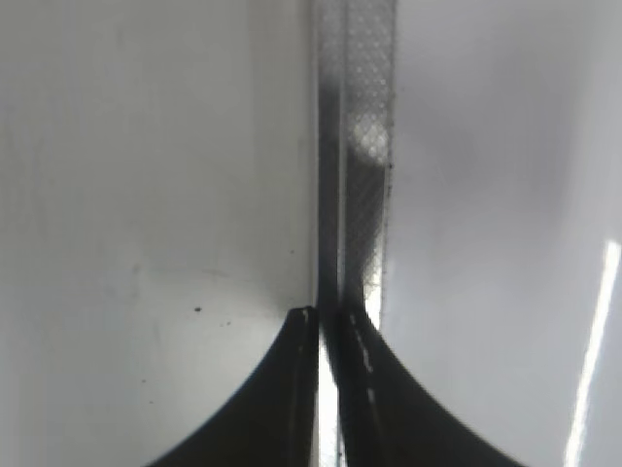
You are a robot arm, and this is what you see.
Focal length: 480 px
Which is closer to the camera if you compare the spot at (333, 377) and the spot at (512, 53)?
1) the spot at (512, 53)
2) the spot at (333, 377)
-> 1
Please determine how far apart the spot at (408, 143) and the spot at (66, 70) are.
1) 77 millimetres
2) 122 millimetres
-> 1
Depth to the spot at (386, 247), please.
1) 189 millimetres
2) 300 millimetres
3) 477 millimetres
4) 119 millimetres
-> 4
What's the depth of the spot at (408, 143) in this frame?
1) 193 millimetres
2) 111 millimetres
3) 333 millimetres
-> 2
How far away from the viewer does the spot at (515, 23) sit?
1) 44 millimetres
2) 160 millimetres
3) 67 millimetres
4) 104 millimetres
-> 4
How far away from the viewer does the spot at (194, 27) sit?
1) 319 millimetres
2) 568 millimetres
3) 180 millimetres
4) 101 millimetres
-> 4
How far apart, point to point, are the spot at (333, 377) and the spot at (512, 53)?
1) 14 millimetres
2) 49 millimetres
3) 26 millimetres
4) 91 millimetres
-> 4
